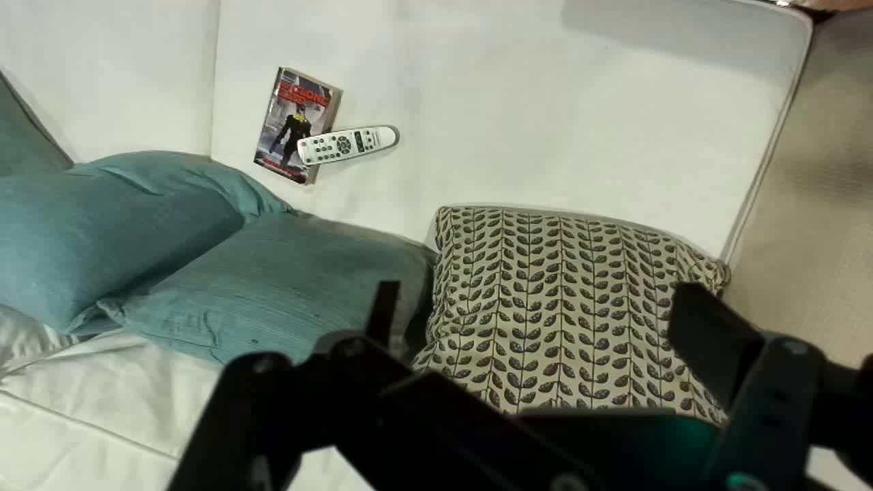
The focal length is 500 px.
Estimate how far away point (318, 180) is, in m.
0.894
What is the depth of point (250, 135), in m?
0.910
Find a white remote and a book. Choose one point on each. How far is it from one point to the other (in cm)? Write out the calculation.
White remote: at (347, 145), depth: about 83.8 cm
Book: at (290, 115), depth: about 84.9 cm
Difference across the image: about 11.1 cm
Depth difference = 84.9 - 83.8 = 1.1 cm
Total distance = sqrt(difference across the image^2 + depth difference^2) = sqrt(11.1^2 + 1.1^2) = 11.2 cm
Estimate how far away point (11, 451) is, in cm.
61.2
